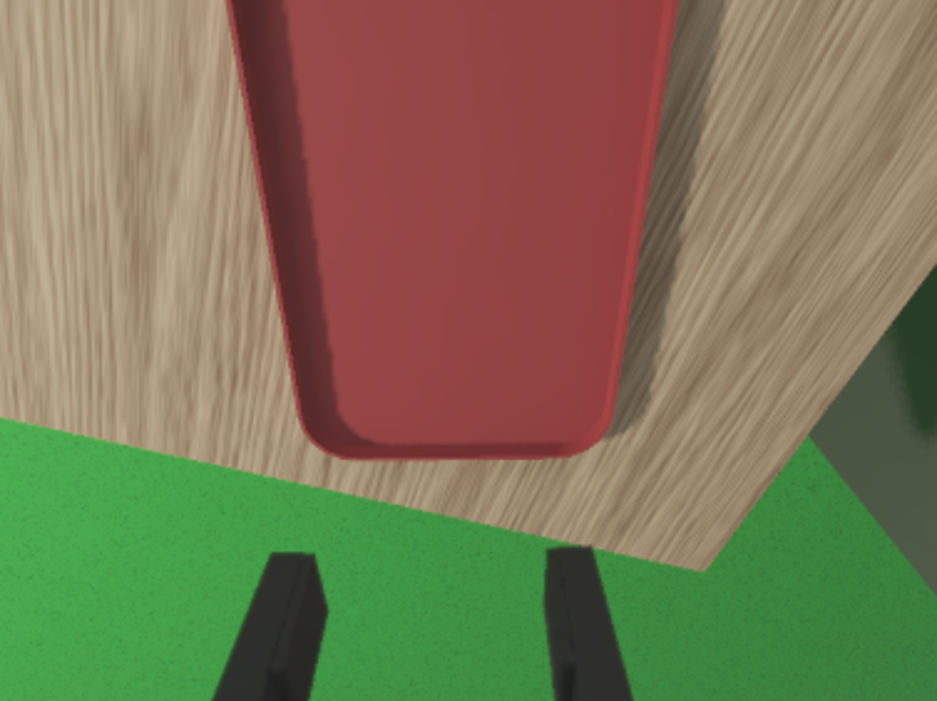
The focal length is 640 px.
The distance from the fingertips to the tray at (453, 177) is 9.1 inches.
The TCP must translate sideways to align with the surface at (580, 197), by 2.4 inches right.
Taken left-right from the claw, the surface at (192, 349) is located 5.8 inches left.
